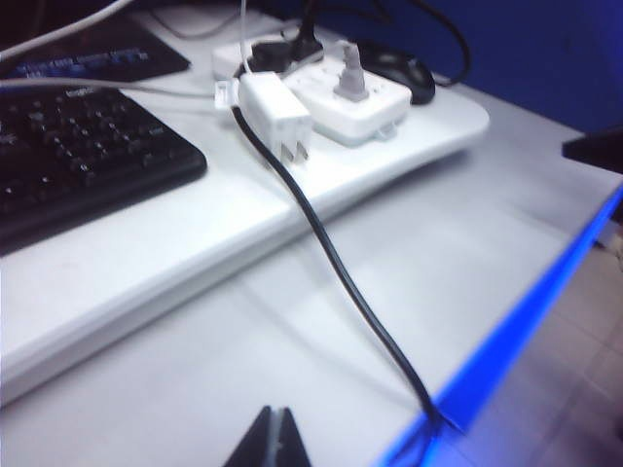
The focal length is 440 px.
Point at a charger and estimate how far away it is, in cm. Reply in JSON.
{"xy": [275, 116], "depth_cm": 31.0}
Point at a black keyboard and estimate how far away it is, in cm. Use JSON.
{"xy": [85, 153], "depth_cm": 28.8}
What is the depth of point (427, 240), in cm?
37.7
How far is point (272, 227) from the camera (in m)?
0.294
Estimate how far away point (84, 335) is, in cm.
22.4
